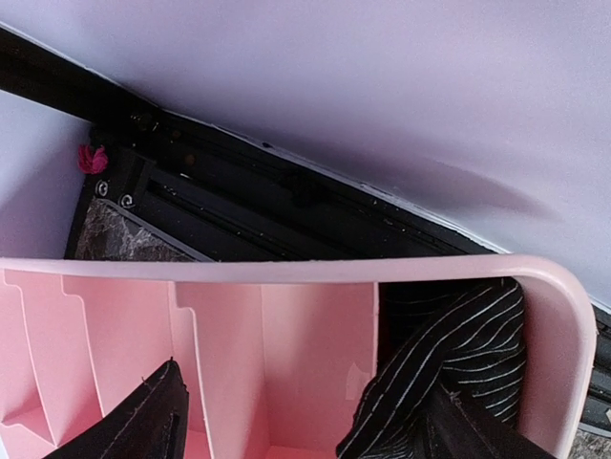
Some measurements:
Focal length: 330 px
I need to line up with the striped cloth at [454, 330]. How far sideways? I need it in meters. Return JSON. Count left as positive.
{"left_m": -0.044}
